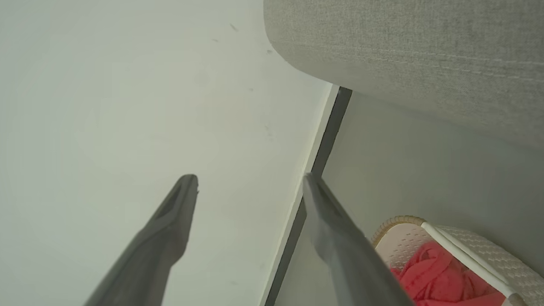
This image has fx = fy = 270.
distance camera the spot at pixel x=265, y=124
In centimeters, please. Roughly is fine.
70
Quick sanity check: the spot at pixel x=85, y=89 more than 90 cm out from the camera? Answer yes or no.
no
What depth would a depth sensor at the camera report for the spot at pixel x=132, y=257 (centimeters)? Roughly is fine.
7
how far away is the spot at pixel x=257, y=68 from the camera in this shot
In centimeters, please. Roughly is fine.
64
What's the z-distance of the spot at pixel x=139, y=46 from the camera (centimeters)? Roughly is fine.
55
